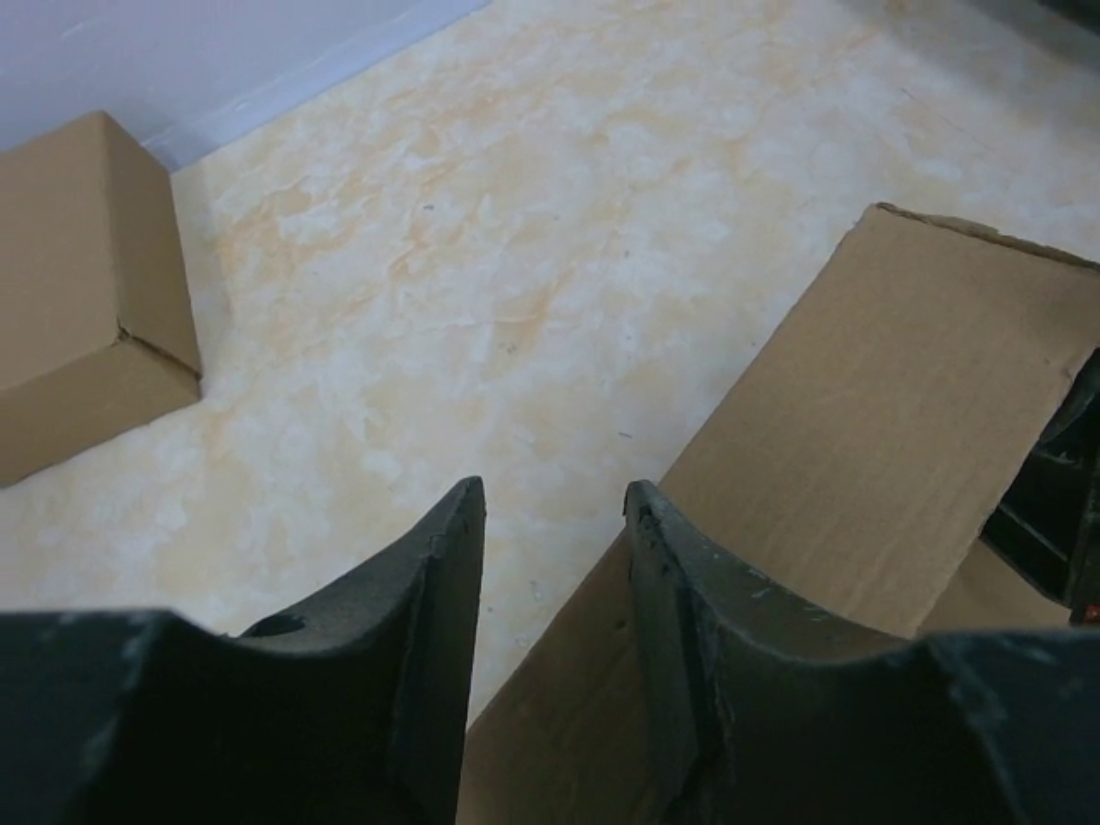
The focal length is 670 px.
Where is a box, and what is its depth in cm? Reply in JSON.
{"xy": [97, 327], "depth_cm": 36.1}
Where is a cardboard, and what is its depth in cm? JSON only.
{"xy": [853, 464], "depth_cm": 14.6}
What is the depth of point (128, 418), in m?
0.40
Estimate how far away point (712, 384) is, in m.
0.35
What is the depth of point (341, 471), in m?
0.37
